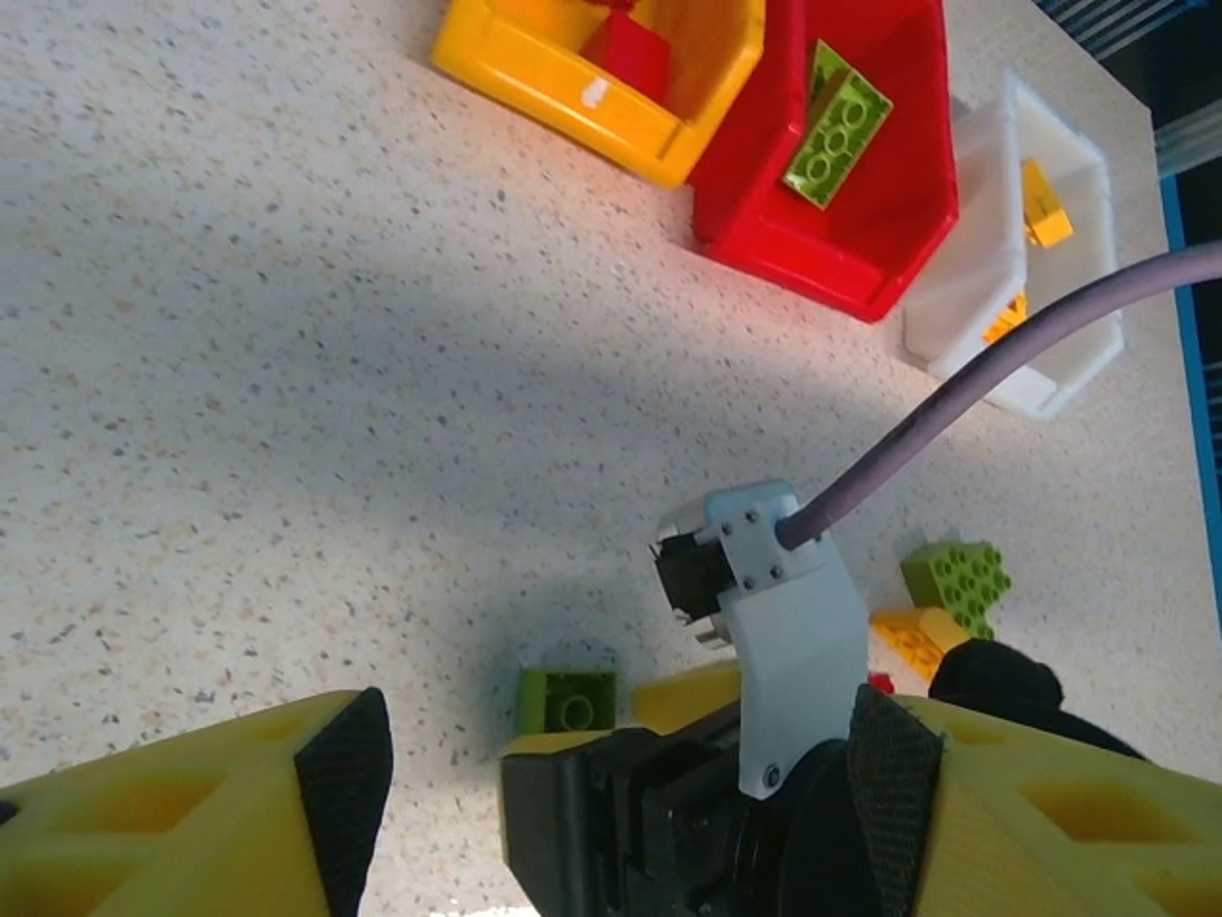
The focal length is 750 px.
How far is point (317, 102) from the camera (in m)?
0.28
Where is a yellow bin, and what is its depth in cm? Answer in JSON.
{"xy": [516, 48], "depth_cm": 28.8}
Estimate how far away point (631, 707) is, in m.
0.31
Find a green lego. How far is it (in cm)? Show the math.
Pixel: (558, 702)
Edge pixels: (518, 702), (615, 702)
Apparent size = 615 − 518 = 97 px
True size ≈ 3.7 cm
Depth = focal length × true size ÷ apparent size = 750 × 3.7 ÷ 97 = 28.6 cm
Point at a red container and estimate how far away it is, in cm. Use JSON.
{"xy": [850, 256], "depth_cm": 37.5}
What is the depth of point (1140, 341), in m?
0.67
